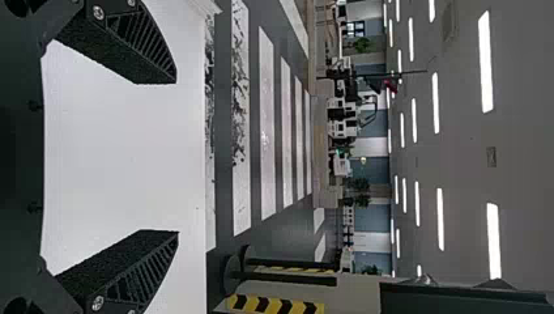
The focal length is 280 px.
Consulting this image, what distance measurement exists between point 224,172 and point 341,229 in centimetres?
1155.1

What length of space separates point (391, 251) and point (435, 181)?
24.103ft

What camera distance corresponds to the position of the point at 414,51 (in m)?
7.786

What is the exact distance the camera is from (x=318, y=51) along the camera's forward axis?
7241 mm

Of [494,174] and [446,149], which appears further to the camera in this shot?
[446,149]

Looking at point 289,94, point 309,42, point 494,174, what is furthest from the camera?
point 309,42

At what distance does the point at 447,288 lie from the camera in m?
1.364

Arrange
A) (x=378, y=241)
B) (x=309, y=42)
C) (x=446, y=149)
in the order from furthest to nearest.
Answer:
(x=378, y=241)
(x=309, y=42)
(x=446, y=149)

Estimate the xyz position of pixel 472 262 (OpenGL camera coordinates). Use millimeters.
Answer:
(2864, -1599, -4221)

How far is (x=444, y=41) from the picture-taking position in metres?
5.211

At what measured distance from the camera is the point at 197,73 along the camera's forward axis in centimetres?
61.5

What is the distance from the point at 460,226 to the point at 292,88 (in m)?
3.646

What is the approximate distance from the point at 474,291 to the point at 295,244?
3.651 m

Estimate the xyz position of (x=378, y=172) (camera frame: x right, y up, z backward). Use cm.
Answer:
(434.6, -73.1, -1273.7)

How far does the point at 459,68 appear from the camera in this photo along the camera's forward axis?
4566 millimetres

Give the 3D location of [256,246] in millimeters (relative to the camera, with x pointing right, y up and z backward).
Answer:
(-264, -970, -3028)

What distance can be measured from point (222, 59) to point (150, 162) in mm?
2091

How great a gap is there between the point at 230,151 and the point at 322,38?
655.3 cm

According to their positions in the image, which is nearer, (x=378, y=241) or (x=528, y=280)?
(x=528, y=280)

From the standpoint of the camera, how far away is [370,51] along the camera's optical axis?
12.232 metres

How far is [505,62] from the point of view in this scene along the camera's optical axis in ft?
10.343

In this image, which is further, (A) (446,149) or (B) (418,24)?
(B) (418,24)

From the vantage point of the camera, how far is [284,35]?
171.95 inches
